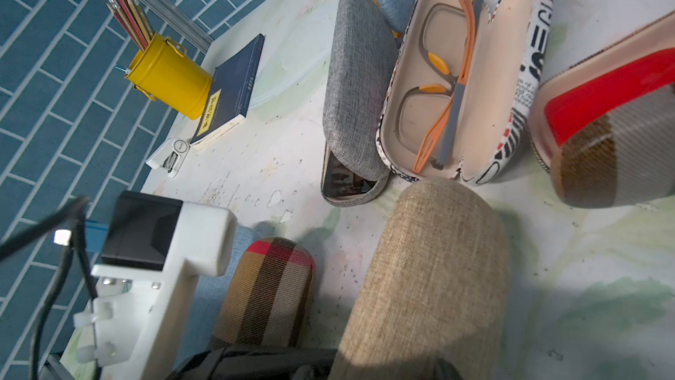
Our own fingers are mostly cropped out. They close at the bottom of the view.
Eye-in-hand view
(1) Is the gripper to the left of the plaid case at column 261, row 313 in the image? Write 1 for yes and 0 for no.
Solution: 0
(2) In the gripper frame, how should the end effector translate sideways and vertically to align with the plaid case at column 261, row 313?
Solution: 7.9 cm to the left, 6.4 cm down
